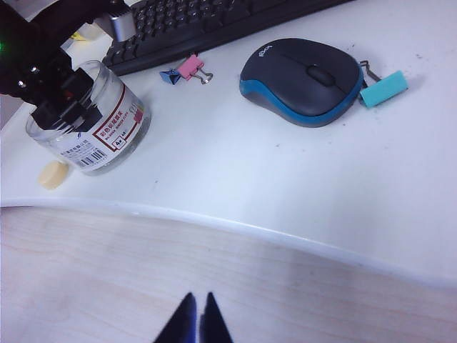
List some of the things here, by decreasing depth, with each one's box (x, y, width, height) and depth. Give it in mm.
black keyboard: [103, 0, 246, 75], 399 mm
blue binder clip: [159, 69, 22, 16], 362 mm
beige round cap: [38, 161, 31, 28], 361 mm
pink binder clip: [176, 54, 38, 30], 354 mm
black computer mouse: [240, 39, 123, 88], 211 mm
teal binder clip: [360, 61, 48, 47], 196 mm

